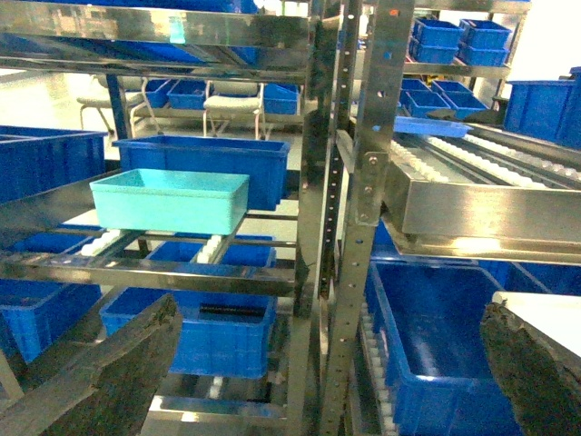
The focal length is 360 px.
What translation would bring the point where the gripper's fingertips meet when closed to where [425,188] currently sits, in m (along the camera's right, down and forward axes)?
(0.149, -0.068, 0.347)

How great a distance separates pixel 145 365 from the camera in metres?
0.083

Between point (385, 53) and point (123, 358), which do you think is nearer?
point (123, 358)

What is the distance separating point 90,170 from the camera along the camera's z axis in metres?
1.277

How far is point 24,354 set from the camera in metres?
0.965

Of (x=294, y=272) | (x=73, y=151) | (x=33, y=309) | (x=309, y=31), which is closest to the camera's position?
(x=309, y=31)

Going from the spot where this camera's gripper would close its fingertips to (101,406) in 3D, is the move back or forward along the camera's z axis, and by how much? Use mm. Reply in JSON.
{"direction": "back", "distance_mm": 33}

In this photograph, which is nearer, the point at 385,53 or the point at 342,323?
the point at 385,53

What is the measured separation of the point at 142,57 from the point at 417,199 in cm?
61.7

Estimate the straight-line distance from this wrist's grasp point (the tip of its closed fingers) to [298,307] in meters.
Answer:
0.614

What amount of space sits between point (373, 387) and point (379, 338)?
5.52 inches

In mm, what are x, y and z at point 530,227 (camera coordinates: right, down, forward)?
(299, 3, 465)

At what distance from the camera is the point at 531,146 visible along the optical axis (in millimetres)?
956

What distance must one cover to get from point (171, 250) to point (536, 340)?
4.536 ft

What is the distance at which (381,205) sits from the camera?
0.646m

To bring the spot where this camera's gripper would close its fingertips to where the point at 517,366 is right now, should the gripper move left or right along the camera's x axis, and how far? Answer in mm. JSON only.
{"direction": "right", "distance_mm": 43}

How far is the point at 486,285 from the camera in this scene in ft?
3.532

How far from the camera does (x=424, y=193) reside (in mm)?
451

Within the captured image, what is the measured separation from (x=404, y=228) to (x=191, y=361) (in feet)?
2.419

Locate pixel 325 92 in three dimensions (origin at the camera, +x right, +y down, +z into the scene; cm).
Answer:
(3.9, -18.4, 50.5)

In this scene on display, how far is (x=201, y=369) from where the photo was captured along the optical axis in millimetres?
968

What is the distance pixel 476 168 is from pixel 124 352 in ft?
2.691

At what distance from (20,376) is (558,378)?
3.687 ft

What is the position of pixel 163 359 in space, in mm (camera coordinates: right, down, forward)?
(-34, 34, 93)

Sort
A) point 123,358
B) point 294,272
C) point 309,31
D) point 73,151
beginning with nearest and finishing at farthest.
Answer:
point 123,358, point 309,31, point 294,272, point 73,151

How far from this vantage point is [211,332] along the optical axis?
923mm

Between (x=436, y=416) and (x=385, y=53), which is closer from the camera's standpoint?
(x=385, y=53)
